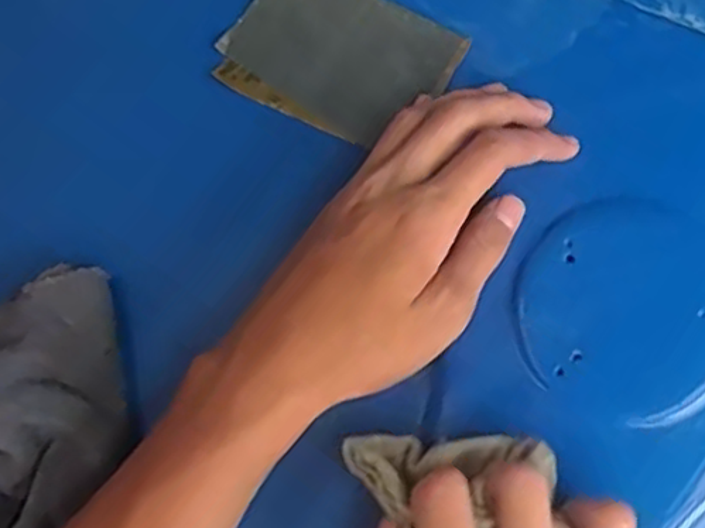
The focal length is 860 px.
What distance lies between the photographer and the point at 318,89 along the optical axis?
417mm

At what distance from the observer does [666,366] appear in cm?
33.7

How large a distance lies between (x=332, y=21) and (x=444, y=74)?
64 millimetres

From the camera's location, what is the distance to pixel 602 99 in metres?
0.368

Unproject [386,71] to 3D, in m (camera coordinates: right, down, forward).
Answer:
(0.018, -0.091, 0.401)

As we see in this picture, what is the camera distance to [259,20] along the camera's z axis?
43.5cm

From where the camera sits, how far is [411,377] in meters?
0.354

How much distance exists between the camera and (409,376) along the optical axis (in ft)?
1.156

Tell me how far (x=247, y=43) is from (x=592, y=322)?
0.223 metres

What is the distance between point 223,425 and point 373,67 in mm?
179

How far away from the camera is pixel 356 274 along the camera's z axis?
0.326 metres

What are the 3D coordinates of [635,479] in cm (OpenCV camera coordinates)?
(11.2, 8.4, 33.3)

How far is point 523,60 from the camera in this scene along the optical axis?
386mm

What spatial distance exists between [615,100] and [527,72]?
0.043 metres

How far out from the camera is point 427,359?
13.57 inches

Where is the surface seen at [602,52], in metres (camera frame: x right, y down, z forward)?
(0.114, -0.096, 0.373)
